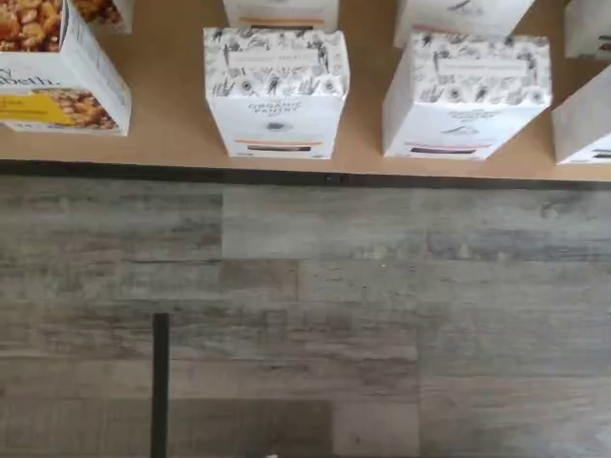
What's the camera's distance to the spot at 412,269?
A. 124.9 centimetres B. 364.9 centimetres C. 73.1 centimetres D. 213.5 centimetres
C.
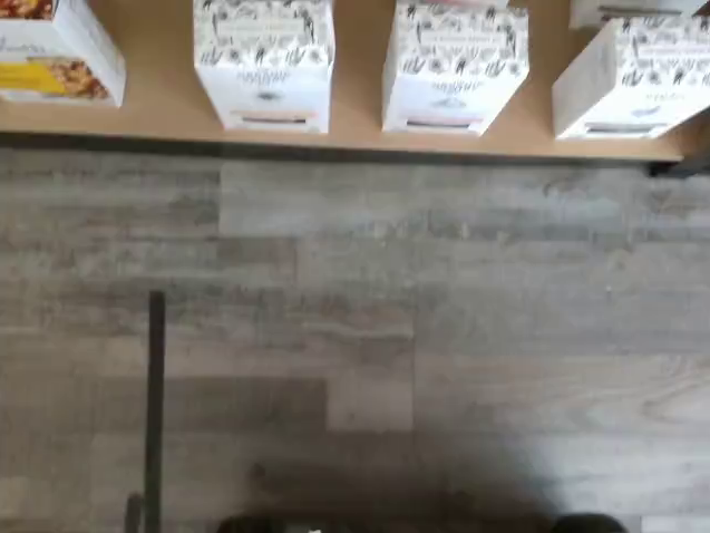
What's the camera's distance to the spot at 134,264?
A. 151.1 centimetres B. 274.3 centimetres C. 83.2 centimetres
C.
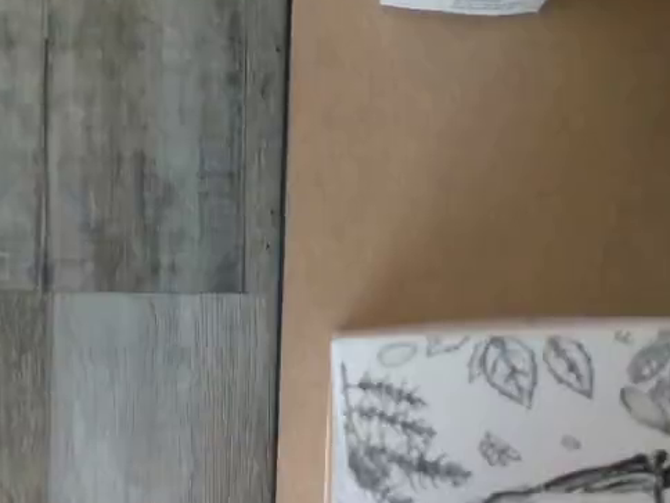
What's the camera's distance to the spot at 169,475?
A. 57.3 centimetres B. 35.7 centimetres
B.
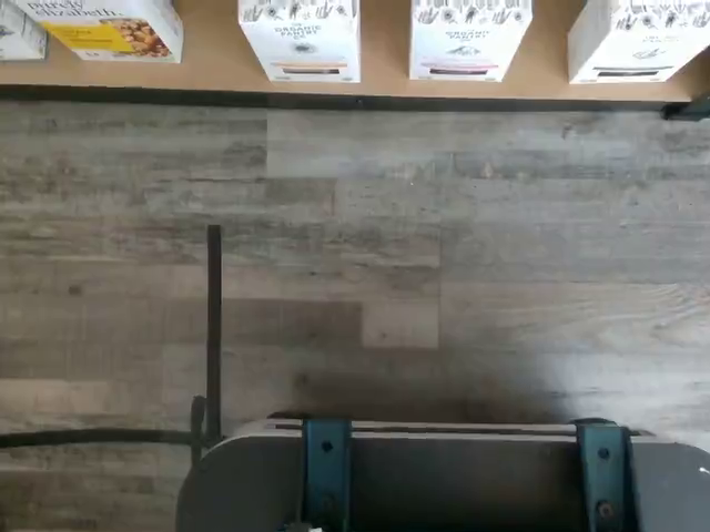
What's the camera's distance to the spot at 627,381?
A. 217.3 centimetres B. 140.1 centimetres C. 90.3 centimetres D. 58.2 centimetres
C.
